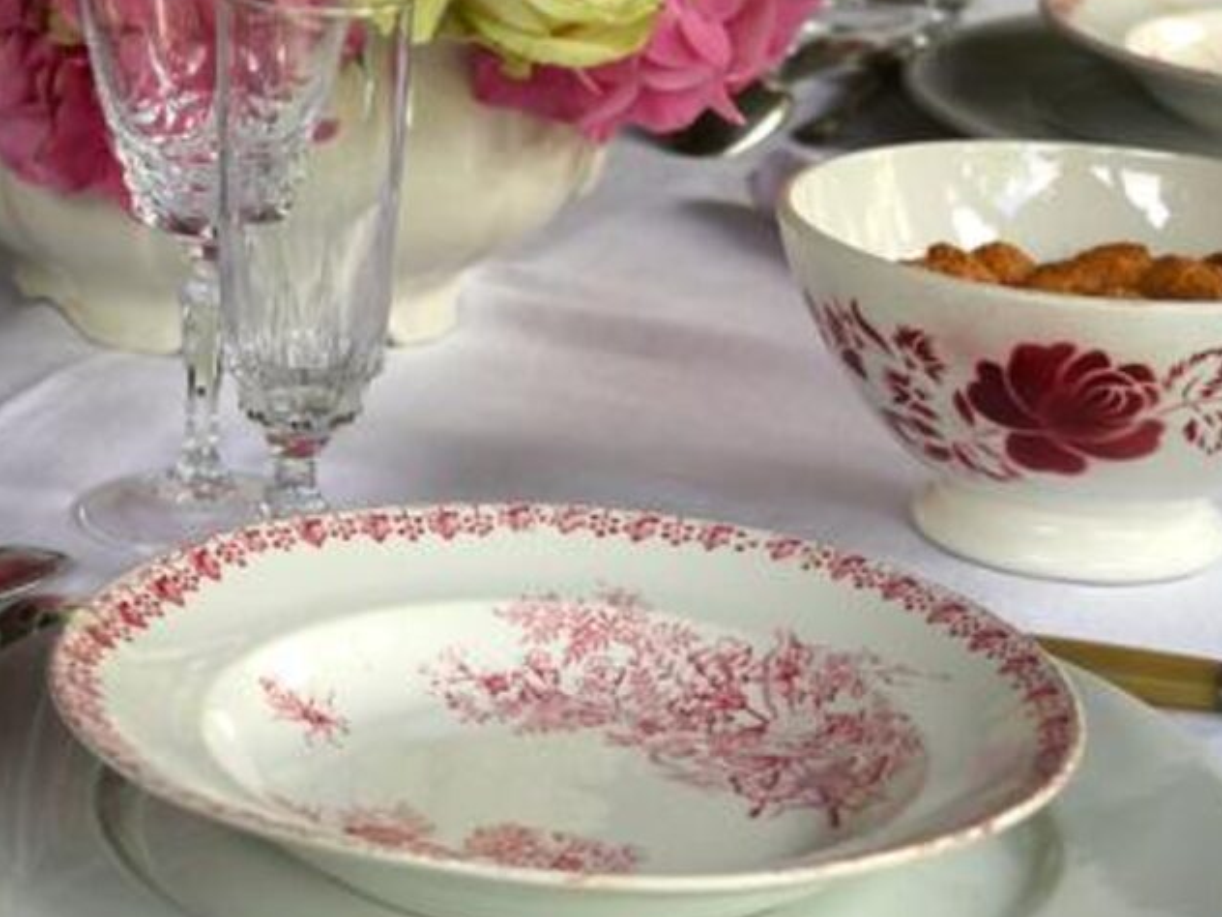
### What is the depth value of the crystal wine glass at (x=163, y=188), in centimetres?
Approximately 145.3 centimetres

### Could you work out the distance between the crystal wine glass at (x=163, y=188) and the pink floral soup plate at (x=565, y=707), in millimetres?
Approximately 221 millimetres

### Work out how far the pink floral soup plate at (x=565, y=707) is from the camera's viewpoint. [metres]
Approximately 1.293 metres

